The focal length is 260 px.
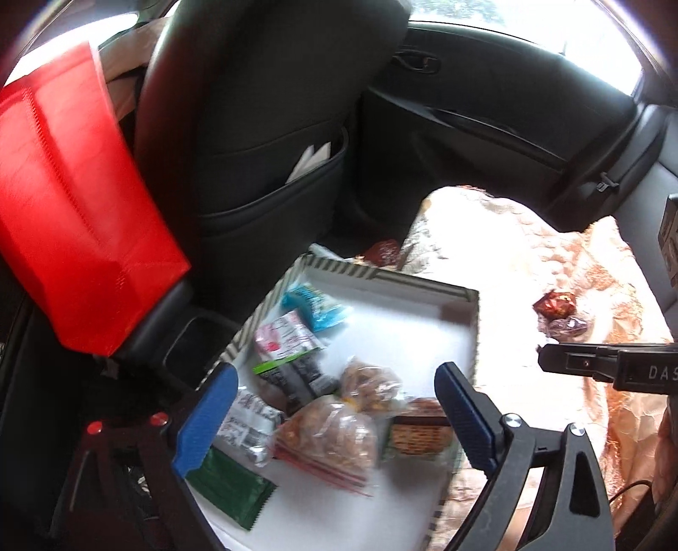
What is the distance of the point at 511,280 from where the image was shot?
35.1cm

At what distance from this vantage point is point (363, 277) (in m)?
0.312

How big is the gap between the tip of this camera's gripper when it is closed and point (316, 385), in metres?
0.095

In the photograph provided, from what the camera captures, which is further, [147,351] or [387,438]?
[147,351]

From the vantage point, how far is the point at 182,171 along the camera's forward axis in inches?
7.76

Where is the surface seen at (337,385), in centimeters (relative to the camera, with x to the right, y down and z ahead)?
(0.2, 8.2, 21.5)

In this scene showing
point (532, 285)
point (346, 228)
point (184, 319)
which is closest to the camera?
point (184, 319)

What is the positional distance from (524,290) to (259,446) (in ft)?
1.427

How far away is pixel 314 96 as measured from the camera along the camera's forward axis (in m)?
0.252

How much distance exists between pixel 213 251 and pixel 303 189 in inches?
6.66

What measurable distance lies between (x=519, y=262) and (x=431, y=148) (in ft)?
1.257

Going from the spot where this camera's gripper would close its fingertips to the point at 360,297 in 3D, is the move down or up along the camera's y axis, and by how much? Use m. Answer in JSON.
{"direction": "up", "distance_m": 0.027}

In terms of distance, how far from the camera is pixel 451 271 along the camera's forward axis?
334 millimetres

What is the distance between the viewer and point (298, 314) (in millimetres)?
288

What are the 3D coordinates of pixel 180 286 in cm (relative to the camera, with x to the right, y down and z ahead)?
(-17.9, -0.5, 26.4)

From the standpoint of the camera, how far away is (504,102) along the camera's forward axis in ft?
1.361

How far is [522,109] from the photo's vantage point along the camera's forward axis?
40.4cm

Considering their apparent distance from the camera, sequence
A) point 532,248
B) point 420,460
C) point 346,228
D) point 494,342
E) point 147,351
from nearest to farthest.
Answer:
point 420,460, point 147,351, point 494,342, point 532,248, point 346,228

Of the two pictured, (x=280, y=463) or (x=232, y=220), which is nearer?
(x=280, y=463)

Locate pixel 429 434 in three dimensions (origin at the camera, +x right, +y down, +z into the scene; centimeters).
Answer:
(6.9, 10.4, 15.9)

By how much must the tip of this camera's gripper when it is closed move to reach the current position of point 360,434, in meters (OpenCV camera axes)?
(0.018, 0.069, 0.036)

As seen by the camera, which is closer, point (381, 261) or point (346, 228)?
point (381, 261)

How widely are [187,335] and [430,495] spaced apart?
11.58 inches

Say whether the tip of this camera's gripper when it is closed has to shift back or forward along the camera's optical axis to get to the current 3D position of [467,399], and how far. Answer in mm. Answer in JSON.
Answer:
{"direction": "back", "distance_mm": 50}

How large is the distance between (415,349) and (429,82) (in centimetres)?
63.0

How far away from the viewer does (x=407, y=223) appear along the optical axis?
749 millimetres

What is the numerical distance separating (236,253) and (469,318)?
28.4 centimetres
